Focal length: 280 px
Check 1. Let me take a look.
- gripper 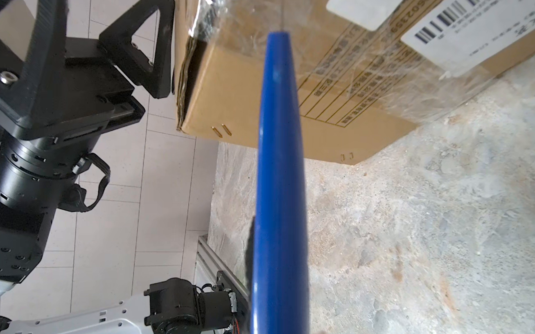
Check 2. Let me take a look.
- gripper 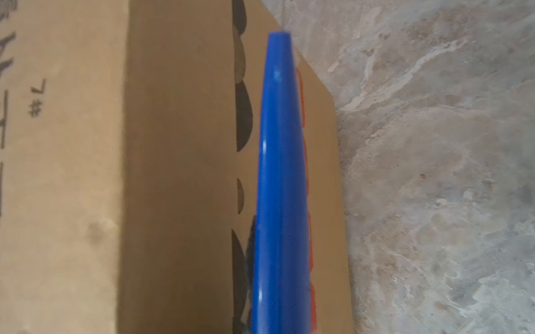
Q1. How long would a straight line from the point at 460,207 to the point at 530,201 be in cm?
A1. 3.6 cm.

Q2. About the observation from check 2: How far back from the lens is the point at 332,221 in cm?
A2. 19.4 cm.

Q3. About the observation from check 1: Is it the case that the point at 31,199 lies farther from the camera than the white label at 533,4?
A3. Yes.

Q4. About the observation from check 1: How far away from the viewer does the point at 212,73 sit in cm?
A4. 15.7 cm.

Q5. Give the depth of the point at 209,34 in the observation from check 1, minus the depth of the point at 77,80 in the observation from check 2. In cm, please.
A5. 5.8 cm.

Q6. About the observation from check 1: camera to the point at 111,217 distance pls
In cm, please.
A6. 68.8 cm.

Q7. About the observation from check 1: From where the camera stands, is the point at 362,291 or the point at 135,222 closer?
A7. The point at 362,291.

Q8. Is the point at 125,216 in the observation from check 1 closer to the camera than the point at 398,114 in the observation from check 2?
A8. No.

